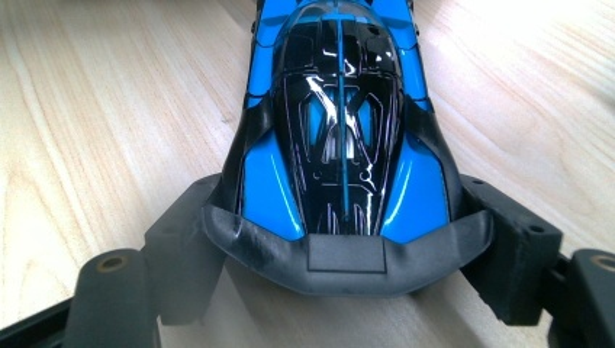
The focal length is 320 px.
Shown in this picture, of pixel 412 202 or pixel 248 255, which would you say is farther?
pixel 412 202

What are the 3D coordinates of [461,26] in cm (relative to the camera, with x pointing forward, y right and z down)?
(16.1, 8.0, -7.6)

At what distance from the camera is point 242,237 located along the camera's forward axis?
0.062 meters

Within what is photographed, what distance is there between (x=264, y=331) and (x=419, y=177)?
0.062 meters

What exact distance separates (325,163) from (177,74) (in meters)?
0.098

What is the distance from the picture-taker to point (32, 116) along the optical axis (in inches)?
5.28

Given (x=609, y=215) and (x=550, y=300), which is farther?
(x=609, y=215)

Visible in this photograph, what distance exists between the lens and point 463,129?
0.418 ft

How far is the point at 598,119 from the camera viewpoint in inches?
5.08

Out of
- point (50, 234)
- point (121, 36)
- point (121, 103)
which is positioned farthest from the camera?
point (121, 36)

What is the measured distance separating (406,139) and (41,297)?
12.1 centimetres

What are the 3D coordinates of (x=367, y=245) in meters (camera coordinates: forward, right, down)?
(0.068, 0.013, 0.016)

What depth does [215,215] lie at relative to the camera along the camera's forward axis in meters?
0.065

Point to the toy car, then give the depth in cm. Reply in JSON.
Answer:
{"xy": [341, 145], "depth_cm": 8.8}

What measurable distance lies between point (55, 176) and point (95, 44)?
0.256 ft

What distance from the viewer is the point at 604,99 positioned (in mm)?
134

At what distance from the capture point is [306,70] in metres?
0.098

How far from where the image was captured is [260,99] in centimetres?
10.2
